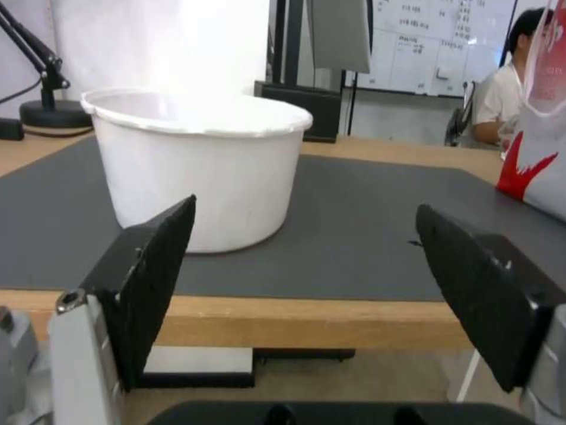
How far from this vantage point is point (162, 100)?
0.390m

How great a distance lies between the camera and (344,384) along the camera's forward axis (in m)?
1.241

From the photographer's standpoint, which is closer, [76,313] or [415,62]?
[76,313]

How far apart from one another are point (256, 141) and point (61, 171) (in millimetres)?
324

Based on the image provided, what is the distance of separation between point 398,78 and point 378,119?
0.387m

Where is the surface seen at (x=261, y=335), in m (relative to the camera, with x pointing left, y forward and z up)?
(0.017, 0.235, -0.075)

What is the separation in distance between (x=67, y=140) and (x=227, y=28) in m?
0.442

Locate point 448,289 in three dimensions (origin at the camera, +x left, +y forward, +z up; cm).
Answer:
(-6.0, 10.3, -2.1)

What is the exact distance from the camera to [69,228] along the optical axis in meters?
0.285

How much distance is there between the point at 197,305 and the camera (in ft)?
0.750

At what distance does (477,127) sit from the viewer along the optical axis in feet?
6.258

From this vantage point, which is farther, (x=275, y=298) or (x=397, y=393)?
(x=397, y=393)

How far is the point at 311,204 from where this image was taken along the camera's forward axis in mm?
399

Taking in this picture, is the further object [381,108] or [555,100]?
[381,108]

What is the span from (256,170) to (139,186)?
0.328ft

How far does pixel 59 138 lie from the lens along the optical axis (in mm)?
527

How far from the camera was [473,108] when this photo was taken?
2008 mm

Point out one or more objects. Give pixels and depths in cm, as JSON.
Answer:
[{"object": "grey mat", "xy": [354, 224], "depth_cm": 35.9}, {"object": "white bowl", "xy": [200, 165], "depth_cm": 23.1}, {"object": "table", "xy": [307, 322], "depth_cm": 23.3}, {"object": "takeout bag", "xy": [541, 148], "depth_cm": 44.0}]
